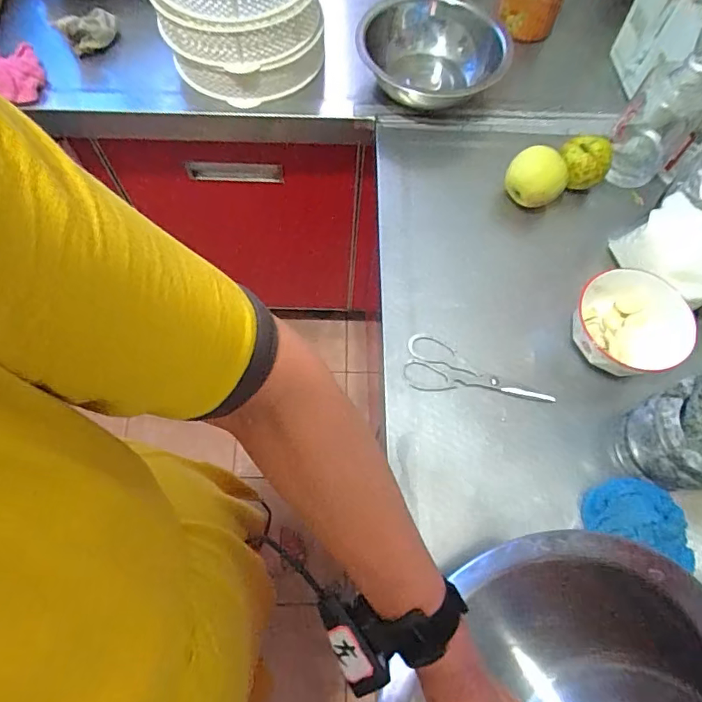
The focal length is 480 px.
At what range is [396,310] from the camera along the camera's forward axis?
0.589 meters

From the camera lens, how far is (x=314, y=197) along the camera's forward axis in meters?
0.872

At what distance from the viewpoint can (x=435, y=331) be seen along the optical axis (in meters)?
0.581

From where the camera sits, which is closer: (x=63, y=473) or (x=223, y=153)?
(x=63, y=473)

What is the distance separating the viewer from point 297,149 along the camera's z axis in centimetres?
75.8

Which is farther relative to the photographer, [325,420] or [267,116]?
[267,116]

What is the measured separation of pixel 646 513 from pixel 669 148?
480 millimetres

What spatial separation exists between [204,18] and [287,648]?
118.2cm

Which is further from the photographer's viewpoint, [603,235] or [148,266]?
[603,235]

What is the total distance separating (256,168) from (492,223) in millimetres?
416

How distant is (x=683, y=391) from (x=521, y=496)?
188mm

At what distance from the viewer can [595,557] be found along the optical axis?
380mm

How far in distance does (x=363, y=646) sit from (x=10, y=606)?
0.787 ft

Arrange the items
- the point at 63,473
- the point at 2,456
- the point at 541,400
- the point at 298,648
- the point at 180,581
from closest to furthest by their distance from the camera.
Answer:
1. the point at 2,456
2. the point at 63,473
3. the point at 180,581
4. the point at 541,400
5. the point at 298,648

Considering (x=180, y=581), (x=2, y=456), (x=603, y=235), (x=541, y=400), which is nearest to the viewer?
(x=2, y=456)

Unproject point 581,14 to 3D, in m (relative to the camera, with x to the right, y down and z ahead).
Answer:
(0.405, -0.589, 0.841)

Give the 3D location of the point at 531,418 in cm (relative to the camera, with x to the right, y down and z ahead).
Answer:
(20.7, 7.7, 55.3)

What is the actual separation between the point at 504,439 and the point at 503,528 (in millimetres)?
96

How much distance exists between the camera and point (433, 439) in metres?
0.530

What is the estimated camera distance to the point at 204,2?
1.943 ft

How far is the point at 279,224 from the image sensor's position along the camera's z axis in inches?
37.32

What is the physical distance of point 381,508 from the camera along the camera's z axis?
0.981 ft

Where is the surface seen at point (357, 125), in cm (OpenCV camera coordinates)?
(1.0, -33.5, 71.3)
